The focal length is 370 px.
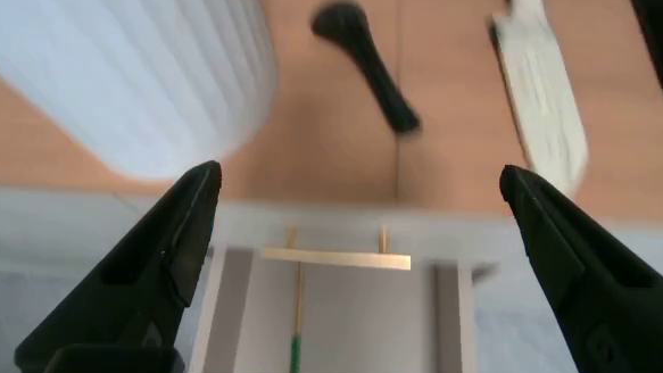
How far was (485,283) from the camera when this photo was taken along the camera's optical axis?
58.3cm

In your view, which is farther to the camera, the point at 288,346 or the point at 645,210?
the point at 288,346

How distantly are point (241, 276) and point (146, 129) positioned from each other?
0.410 meters

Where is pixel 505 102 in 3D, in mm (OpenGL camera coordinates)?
(149, 72, -315)

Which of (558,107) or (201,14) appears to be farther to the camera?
(558,107)

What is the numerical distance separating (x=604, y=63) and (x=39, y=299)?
54.79 inches

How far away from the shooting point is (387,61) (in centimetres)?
34.2

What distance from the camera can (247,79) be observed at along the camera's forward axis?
0.789 feet

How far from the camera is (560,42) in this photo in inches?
13.68

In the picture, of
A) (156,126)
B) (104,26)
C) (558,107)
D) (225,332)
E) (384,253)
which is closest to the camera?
(104,26)

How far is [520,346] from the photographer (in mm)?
939

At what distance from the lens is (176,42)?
182 mm

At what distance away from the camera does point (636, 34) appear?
1.146ft

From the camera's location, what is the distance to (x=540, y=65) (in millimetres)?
316

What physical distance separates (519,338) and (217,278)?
2.682 ft

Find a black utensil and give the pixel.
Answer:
(365, 64)

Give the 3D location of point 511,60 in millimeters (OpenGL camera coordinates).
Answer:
(157, 110, -320)

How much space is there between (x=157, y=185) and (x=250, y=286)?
0.384m
